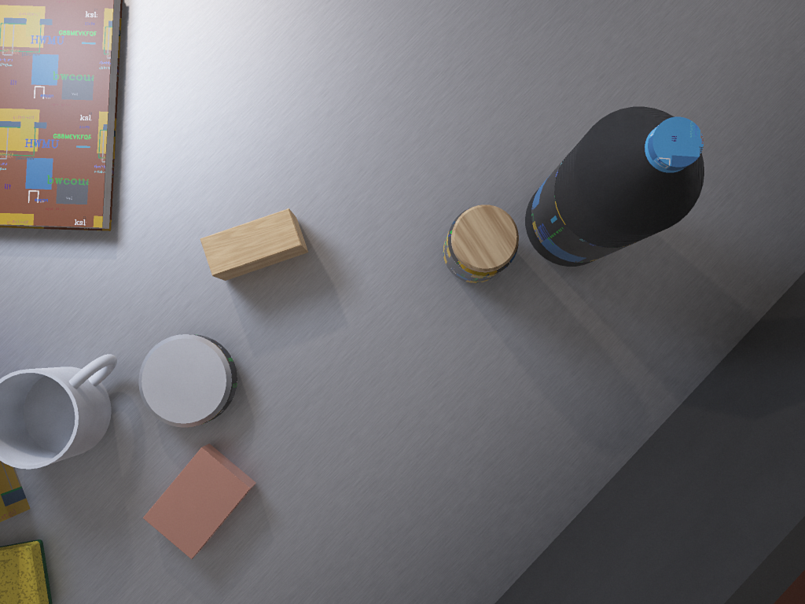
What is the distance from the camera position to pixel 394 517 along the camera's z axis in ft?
2.574

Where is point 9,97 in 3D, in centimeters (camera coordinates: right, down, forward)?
(-36.9, -19.2, 78.1)

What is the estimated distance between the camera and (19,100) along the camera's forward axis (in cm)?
78.1

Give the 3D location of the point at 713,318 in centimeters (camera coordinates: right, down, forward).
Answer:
(29.7, 1.6, 79.5)

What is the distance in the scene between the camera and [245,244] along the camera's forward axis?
742 millimetres

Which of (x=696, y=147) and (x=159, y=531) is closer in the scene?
(x=696, y=147)

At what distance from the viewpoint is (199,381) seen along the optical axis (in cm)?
75.6

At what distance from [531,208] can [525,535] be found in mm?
307

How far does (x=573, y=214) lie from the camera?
60.8 cm

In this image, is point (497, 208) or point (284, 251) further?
point (284, 251)

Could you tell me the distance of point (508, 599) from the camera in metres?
0.759

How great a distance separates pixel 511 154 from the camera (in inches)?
31.61

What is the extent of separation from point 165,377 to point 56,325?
12.8 centimetres

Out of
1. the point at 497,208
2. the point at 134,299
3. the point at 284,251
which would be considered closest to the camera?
the point at 497,208

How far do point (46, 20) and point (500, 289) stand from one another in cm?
49.9

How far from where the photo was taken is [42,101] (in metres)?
0.781

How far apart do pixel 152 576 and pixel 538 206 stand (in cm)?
49.4
